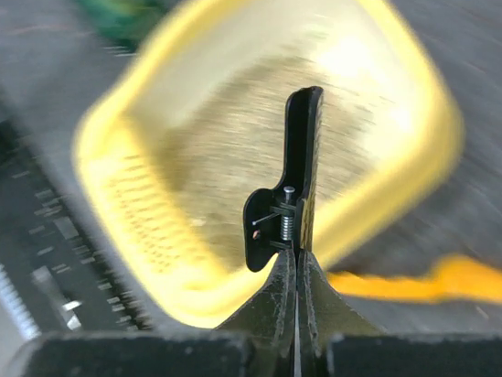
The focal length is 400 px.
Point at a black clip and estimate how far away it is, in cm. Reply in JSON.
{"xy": [279, 210], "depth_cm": 15.1}
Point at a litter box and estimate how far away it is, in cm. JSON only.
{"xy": [179, 149], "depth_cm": 50.0}
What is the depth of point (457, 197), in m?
0.45
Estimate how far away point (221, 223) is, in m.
0.48
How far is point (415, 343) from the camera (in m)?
0.03
